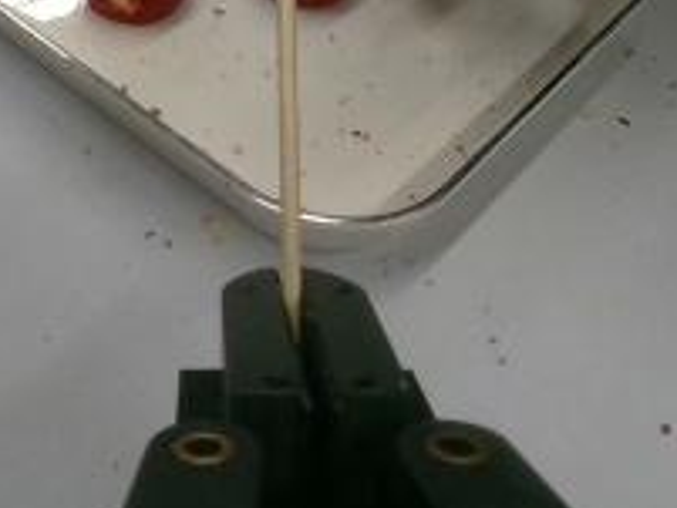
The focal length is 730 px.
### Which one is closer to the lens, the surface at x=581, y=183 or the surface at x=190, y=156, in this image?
The surface at x=190, y=156.

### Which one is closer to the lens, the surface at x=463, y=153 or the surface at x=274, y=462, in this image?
The surface at x=274, y=462.

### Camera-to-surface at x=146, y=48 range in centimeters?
18.5 centimetres.

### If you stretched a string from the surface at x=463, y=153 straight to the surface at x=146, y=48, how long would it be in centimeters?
8.4 centimetres.

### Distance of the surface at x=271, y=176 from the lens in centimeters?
16.8 centimetres.

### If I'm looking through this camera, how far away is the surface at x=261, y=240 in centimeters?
16.1 centimetres.

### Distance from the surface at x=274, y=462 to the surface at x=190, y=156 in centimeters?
9.0 centimetres.

